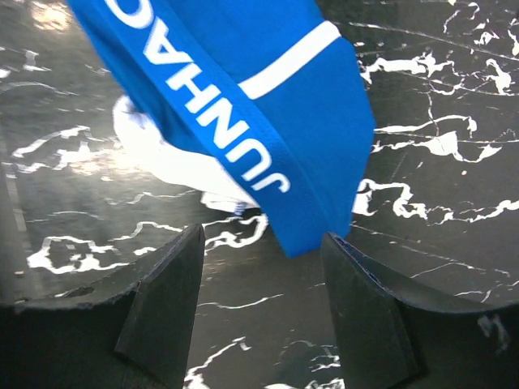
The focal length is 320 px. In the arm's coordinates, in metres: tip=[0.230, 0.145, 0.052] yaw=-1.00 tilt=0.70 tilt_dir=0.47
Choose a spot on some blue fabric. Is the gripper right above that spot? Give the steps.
Blue fabric: at (306, 121)
Where the gripper would land: (253, 217)
Gap right in the picture ≈ 0.025 m
Gap up in the picture ≈ 0.054 m
Picture right, in the arm's axes = (cos(yaw), sin(yaw)) = (cos(-1.00), sin(-1.00)) = (0.540, -0.841)
Picture up, in the arm's axes = (-sin(yaw), cos(yaw)) = (0.841, 0.540)
Move = gap right × picture right + gap up × picture up = 0.025 × (0.540, -0.841) + 0.054 × (0.841, 0.540) = (0.059, 0.008) m
Target = tip + move = (0.230, 0.145) + (0.059, 0.008) = (0.289, 0.153) m
Distance to move = √(0.059² + 0.008²) = 0.060 m
Lined up (within 0.02 m)? 0.060 ≥ 0.02, so no
